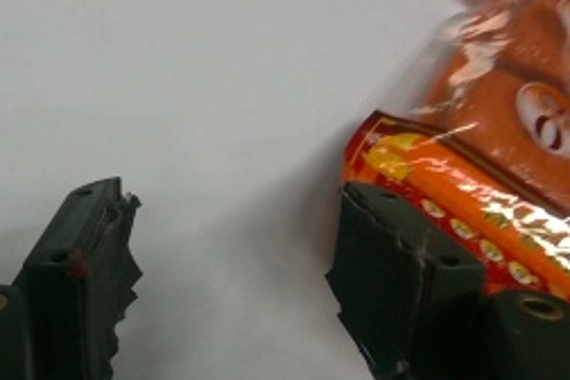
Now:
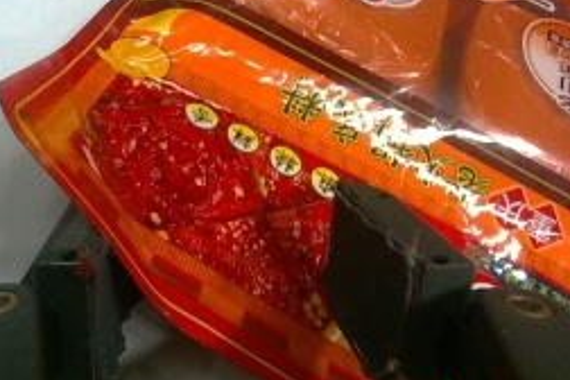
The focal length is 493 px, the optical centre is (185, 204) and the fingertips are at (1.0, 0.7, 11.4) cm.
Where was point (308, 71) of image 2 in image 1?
[506, 191]
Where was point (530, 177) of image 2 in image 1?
out of view
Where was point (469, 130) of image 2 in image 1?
out of view
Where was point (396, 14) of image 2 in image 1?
[569, 162]
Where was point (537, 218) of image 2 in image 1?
out of view
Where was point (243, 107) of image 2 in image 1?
[457, 206]
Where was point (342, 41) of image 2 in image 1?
[529, 175]
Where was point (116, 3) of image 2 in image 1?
[369, 122]
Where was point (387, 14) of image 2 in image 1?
[562, 161]
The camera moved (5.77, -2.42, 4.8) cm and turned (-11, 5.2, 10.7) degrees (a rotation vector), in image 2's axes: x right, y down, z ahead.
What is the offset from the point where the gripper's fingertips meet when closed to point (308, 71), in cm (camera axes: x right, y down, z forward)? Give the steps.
Match in image 1: (506, 191)
Lens distortion: small
Without the rotation = (506, 191) rotated by (11, -5.2, -10.7) degrees = (439, 43)
Shift in x = 439 - 308 = 131 px
Pixels from centre = 439 - 185 = 254 px
Depth = (focal length × move right - pixels from centre × move ahead) / shift = (493 × 5.77 - 254 × 4.8) / 131 = (2844.61 - 1219.2) / 131 = 1625.41 / 131 = 12.4 cm
Right of the camera = (x - centre x) × depth / focal length = (308 - 185) × 12.4 / 493 = 3.1 cm
Down from the camera = (y - centre y) × depth / focal length = (71 - 204) × 12.4 / 493 = -3.3 cm
Offset = (right, down, depth) - fingertips = (3.1, -3.3, 12.4) - (1.0, 0.7, 11.4) = (2.1, -4.0, 1.0) cm
Between the fingers? no
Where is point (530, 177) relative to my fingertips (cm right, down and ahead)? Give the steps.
Match in image 1: out of view, so can't triangulate
Estimated depth ≈ 13.6 cm
Right of the camera = (x - centre x) × depth / focal length = (530 - 185) × 13.6 / 493 = 9.5 cm
Down from the camera = (y - centre y) × depth / focal length = (177 - 204) × 13.6 / 493 = -0.7 cm
Offset = (right, down, depth) - fingertips = (9.5, -0.7, 13.6) - (1.0, 0.7, 11.4) = (8.5, -1.4, 2.2) cm
Between the fingers? no
